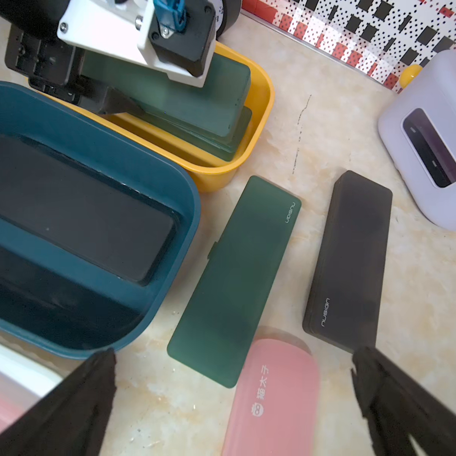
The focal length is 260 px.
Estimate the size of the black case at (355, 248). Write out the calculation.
True size ≈ 19.8 cm
Endpoints: (336, 346), (370, 180)
Size in pixels = √((370 - 336)² + (346 - 180)²) = 169 px
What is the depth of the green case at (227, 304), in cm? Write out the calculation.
True size ≈ 19.7 cm
Endpoints: (198, 371), (280, 189)
Size in pixels = √((280 - 198)² + (371 - 189)²) = 200 px
Distance = focal length · true size / size in pixels = 260 · 19.7 / 200 = 25.6 cm
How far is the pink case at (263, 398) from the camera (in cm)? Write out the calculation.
True size ≈ 7.8 cm
Endpoints: (235, 395), (316, 405)
Size in pixels = √((316 - 235)² + (405 - 395)²) = 82 px
Distance = focal length · true size / size in pixels = 260 · 7.8 / 82 = 24.7 cm
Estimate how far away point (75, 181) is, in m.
0.253
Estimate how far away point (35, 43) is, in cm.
18.0
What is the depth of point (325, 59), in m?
0.448
